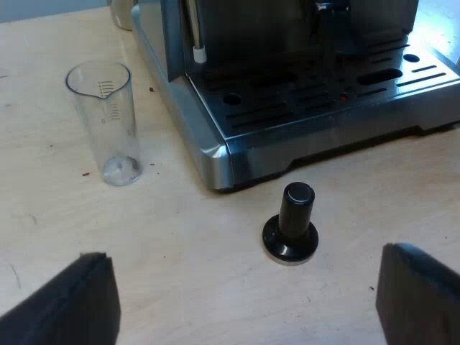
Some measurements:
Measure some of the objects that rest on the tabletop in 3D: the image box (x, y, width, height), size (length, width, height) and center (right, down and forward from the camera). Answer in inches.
1. black coffee tamper: [262, 182, 56, 81]; [1.9, 1.4, 2.7]; [2.1, 1.7, 14.2] in

